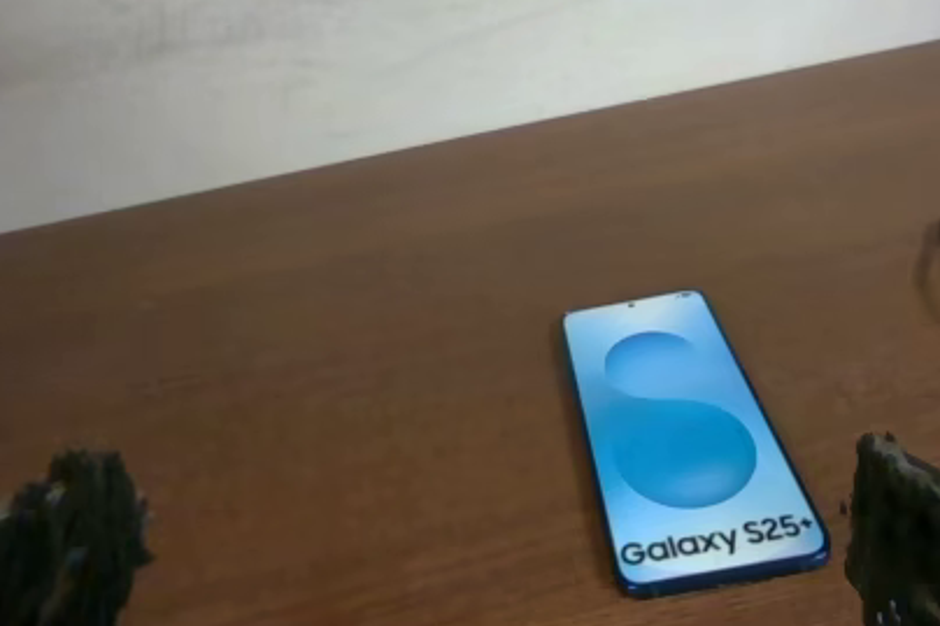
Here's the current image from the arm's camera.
[request] Does the slippery-looking phone measure less than 0.04 meters from side to side?
[reply] No.
[request] For this image, determine the depth of the slippery-looking phone. [m] Leave out the unit.
[reply] 0.279
